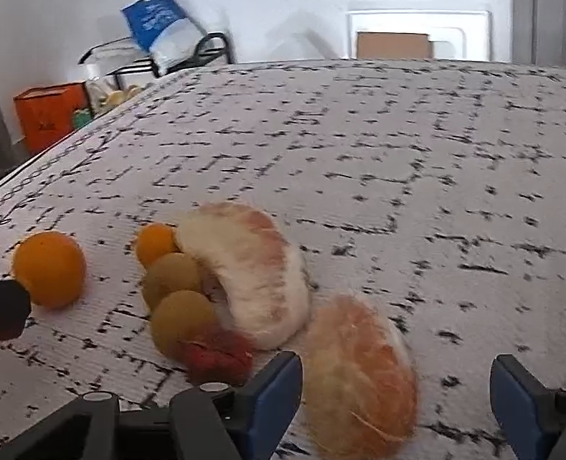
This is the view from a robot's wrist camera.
| greater camera distance (the spot at pixel (40, 344), the spot at pixel (38, 113)) | The spot at pixel (38, 113) |
| farther item, the spot at pixel (185, 6) vs the spot at pixel (24, 387) | The spot at pixel (185, 6) |
| camera-to-spot at pixel (513, 294) distance | 20 cm |
| the spot at pixel (400, 194) depth value | 27 cm |
